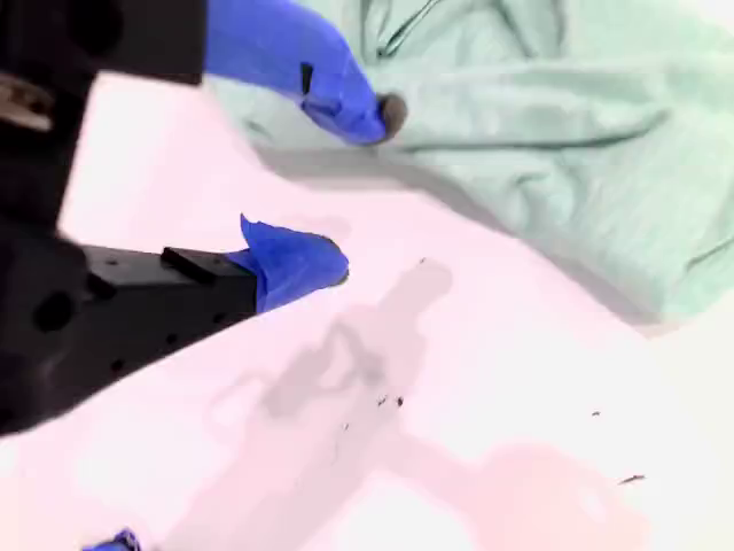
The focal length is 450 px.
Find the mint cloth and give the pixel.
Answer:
(572, 139)

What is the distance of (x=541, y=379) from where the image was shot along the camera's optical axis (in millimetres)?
140

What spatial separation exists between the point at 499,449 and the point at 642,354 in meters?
0.051

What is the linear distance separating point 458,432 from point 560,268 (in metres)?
0.062

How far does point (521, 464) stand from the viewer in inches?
5.43

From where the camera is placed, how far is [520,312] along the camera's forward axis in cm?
14.6

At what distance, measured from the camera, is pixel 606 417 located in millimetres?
130

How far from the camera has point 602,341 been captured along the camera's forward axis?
0.441 feet

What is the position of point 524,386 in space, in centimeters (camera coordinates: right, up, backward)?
(4.8, -3.3, -14.2)

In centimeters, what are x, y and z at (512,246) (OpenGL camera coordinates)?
(4.7, 1.2, -15.1)

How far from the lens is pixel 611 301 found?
135mm

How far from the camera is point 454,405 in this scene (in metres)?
0.150

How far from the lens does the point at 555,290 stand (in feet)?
0.467
